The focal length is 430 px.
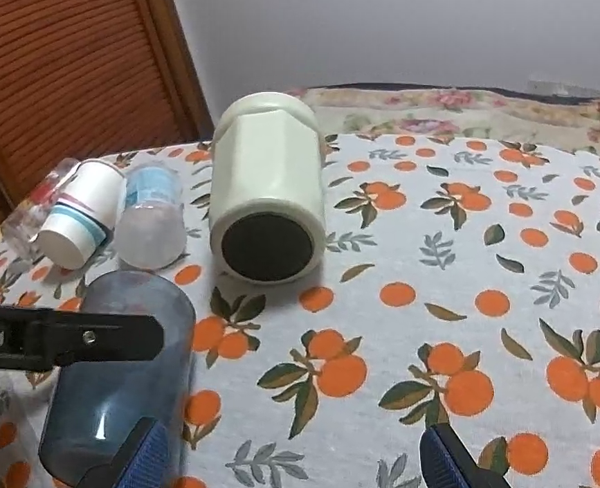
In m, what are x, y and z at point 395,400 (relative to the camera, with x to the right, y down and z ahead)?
(0.045, 0.072, 0.187)

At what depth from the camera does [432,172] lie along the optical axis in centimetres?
34.9

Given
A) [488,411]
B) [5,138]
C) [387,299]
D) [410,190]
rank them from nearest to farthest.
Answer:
[488,411] → [387,299] → [410,190] → [5,138]

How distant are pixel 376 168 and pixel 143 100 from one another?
1073 mm

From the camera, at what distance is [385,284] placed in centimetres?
25.2

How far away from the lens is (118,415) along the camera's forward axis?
14.4 centimetres

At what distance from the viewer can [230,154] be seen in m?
0.272

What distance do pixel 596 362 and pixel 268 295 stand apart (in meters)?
0.196

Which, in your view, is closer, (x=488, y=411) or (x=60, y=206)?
(x=488, y=411)

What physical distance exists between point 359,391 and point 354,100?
48.77 inches

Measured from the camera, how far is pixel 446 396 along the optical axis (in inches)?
7.17

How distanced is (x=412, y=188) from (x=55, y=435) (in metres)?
0.297

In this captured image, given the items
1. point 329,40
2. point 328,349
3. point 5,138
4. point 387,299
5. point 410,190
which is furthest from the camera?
point 329,40

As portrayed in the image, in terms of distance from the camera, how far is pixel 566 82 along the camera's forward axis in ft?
5.614

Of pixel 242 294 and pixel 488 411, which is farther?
pixel 242 294

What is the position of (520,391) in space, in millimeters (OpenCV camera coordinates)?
(106, 67, 175)

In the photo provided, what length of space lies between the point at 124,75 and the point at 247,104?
1032mm

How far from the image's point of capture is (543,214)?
0.280m

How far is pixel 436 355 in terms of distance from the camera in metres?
0.203

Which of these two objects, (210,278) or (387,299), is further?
(210,278)

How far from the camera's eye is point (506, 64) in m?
1.792

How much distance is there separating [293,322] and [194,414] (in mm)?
77

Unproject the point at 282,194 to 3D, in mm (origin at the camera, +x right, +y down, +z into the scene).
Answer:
(-9, -27, 230)
